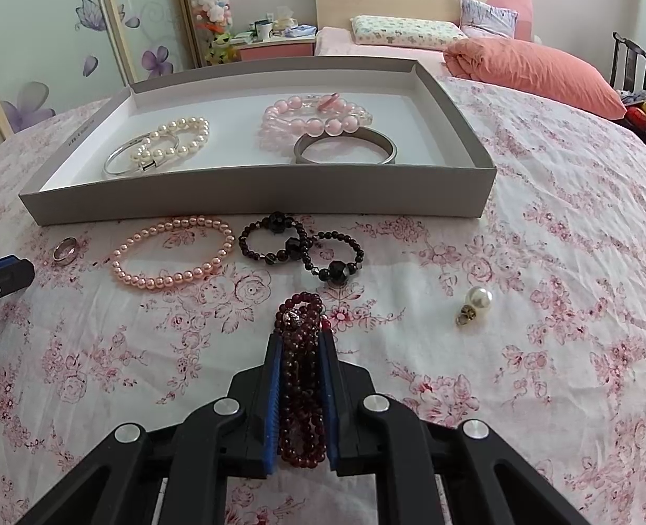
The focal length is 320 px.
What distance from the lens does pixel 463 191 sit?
0.16m

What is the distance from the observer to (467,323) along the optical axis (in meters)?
0.13

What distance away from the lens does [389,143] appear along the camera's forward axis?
20.8 centimetres

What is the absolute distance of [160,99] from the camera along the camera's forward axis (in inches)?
11.89

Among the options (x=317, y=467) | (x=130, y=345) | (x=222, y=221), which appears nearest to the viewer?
(x=317, y=467)

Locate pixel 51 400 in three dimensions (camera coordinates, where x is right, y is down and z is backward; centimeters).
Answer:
(-13.1, 6.9, -10.6)

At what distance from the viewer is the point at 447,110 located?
21.4 centimetres

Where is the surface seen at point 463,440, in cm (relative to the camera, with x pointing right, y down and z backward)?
(3.4, 4.2, -6.3)

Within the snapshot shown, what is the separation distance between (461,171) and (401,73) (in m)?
0.20

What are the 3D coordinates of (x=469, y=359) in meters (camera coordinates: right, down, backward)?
(0.062, 0.041, -0.123)

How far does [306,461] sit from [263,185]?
0.13m

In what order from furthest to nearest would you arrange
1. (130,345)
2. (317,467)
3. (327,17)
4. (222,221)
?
1. (327,17)
2. (222,221)
3. (130,345)
4. (317,467)

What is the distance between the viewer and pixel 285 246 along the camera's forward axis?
0.539 ft

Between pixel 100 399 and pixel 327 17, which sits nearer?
pixel 100 399

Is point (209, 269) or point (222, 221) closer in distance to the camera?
point (209, 269)

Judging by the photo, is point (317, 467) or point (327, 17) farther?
point (327, 17)

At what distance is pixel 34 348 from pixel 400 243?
21.3 cm

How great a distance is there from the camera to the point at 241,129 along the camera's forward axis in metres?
0.25

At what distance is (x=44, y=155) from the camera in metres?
0.28

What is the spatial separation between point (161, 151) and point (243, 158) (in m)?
0.07

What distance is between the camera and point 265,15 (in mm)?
1678

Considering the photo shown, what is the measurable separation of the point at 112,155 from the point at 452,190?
0.27m
